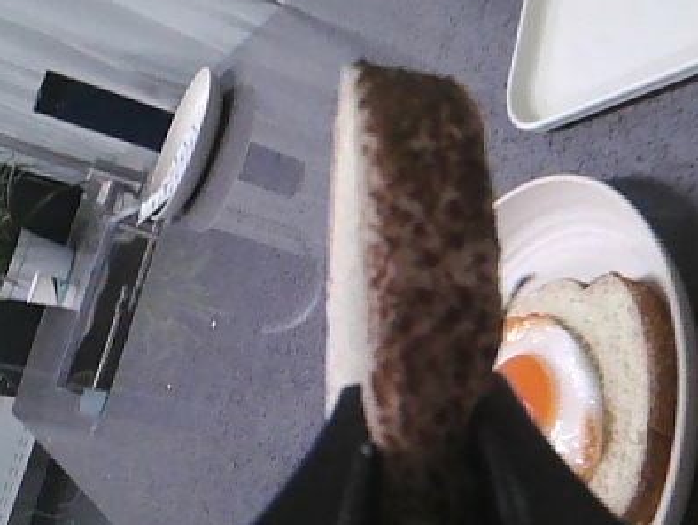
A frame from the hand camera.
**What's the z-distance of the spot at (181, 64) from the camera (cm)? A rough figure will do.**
Maybe 132 centimeters.

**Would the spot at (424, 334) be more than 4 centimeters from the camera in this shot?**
yes

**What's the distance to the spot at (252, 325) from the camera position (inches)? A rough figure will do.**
Around 30 inches.

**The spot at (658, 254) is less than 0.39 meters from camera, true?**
yes

